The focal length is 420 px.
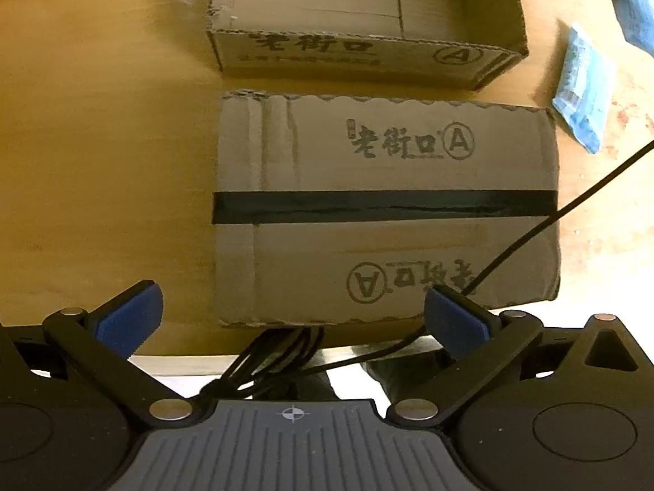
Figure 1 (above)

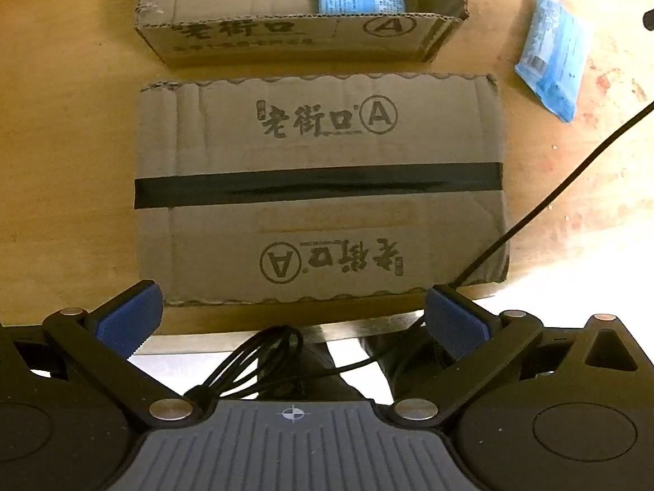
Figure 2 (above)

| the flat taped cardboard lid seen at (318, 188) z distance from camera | 0.235 metres |
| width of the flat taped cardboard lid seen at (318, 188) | 0.128 metres |
